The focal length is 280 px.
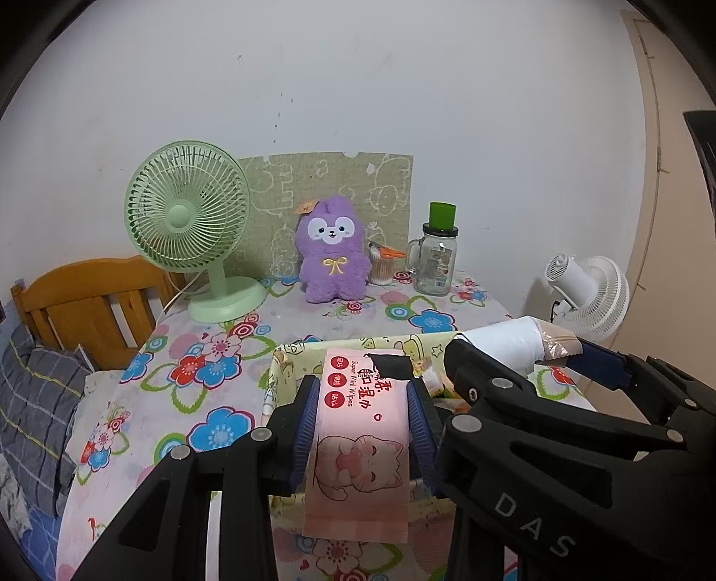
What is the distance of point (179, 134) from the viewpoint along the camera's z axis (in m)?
0.41

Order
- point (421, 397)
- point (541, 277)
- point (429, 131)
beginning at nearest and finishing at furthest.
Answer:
1. point (421, 397)
2. point (429, 131)
3. point (541, 277)

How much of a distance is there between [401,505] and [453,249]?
503 mm

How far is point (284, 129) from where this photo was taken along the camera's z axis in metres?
0.47

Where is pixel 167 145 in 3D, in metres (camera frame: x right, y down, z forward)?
(-0.277, -0.239, 0.266)

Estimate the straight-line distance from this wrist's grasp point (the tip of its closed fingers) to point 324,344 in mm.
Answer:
130

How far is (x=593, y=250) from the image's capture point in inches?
29.20

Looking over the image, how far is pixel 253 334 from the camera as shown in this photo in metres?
0.43

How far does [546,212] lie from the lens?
2.124 ft

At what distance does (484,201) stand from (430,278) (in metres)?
0.29

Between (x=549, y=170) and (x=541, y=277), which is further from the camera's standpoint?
(x=541, y=277)

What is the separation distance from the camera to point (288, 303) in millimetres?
523

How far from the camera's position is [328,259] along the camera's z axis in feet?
1.64

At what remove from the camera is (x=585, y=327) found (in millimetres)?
569

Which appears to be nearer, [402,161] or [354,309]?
[354,309]

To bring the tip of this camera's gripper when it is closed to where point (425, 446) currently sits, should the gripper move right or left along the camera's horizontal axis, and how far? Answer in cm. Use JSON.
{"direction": "right", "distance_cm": 2.0}

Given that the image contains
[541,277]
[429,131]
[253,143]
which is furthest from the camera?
[541,277]

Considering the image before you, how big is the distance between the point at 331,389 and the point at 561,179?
35.29 inches

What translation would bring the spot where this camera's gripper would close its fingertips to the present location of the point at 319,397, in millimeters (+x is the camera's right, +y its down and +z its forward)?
(-18, 2, -17)

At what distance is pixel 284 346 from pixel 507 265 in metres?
0.70

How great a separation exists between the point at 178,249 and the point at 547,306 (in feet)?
3.49

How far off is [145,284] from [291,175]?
0.45 m

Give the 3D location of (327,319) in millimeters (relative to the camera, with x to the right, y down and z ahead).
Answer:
(-58, 12, 475)

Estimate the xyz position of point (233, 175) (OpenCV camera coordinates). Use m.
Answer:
(-0.186, -0.199, 0.335)

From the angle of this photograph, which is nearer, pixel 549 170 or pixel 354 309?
pixel 354 309

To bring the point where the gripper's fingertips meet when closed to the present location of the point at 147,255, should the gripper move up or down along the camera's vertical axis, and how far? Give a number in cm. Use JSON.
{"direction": "up", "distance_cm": 12.8}

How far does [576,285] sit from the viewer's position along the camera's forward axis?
1.874ft
